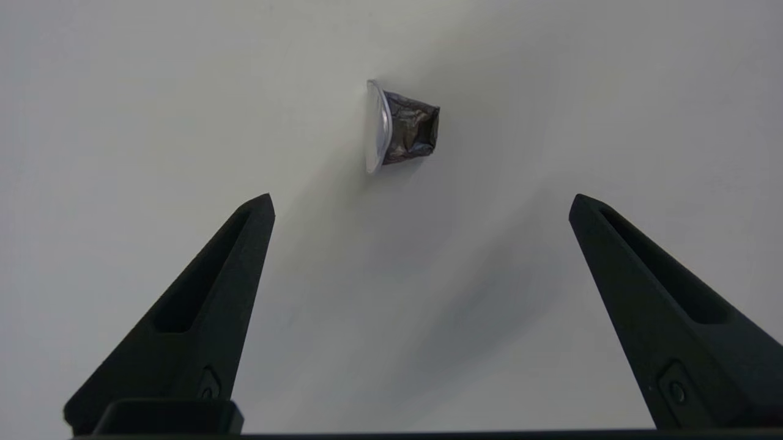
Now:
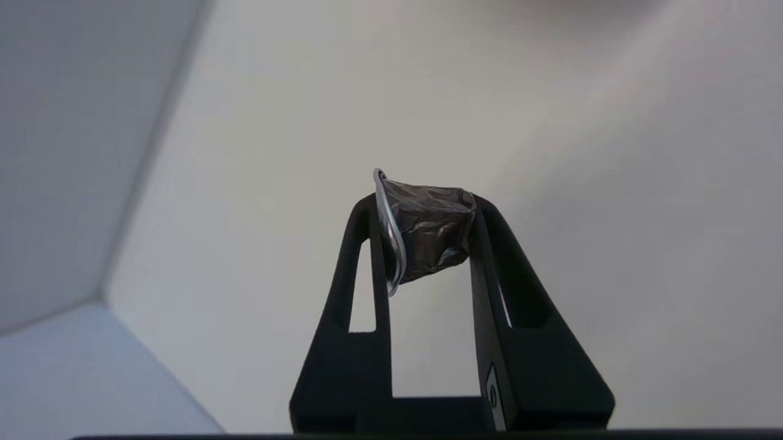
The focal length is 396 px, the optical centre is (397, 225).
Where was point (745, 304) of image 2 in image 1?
[680, 201]
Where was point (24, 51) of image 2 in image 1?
out of view
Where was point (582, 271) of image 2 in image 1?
[473, 169]
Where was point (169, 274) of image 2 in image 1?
out of view
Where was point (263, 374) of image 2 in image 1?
out of view
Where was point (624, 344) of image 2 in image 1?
[527, 275]
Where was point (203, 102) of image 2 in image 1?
out of view
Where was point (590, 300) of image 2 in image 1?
[483, 215]
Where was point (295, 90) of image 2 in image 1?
out of view
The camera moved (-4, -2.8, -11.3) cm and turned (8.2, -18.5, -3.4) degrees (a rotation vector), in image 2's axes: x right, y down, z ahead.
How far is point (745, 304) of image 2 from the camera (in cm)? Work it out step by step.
In image 1: (680, 201)
Lens distortion: small
Corrected for the turn = (680, 201) rotated by (-8.2, 18.5, 3.4) degrees = (945, 288)
Parallax in x = 945 - 745 = 200 px
Pixels from centre = 945 - 397 = 548 px
Depth = (focal length * move right - pixels from centre * move ahead) / parallax = (396 * (-4) - 548 * (-11.3)) / 200 = (-1584 - (-6192.4)) / 200 = 4608.4 / 200 = 23.0 cm
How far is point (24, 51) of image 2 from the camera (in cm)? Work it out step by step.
In image 1: out of view, so can't triangulate
Depth by eye ~ 24.4 cm
